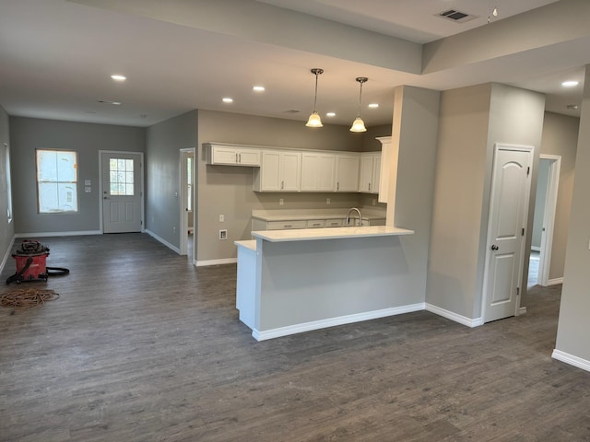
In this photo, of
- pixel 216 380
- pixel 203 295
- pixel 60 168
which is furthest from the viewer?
pixel 60 168

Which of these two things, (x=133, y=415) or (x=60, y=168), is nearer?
(x=133, y=415)

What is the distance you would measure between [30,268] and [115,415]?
12.6 feet

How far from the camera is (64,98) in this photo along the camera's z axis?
609cm

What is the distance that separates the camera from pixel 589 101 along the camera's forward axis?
3.37 metres

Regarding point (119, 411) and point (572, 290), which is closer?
point (119, 411)

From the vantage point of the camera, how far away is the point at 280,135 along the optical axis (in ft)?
23.9

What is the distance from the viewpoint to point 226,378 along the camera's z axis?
3129 mm

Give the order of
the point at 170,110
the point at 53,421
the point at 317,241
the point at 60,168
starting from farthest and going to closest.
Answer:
the point at 60,168
the point at 170,110
the point at 317,241
the point at 53,421

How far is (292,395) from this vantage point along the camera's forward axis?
2932 millimetres

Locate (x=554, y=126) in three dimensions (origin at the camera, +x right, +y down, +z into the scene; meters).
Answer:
(3.80, -1.39, 5.75)

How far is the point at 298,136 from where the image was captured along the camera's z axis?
7.49 m

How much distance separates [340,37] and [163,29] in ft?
4.78

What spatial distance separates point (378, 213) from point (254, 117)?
3.02 meters

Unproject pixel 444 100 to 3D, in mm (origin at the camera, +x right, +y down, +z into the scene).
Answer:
(1766, -1418, 4625)

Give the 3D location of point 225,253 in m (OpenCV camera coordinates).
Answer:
(-1.25, 0.59, 7.04)

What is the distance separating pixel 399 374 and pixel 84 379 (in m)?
2.52

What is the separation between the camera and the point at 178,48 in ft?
10.8

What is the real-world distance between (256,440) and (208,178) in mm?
4877

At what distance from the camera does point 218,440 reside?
240 centimetres

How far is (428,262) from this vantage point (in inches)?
192

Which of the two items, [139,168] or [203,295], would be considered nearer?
[203,295]

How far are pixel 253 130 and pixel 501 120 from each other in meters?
4.08
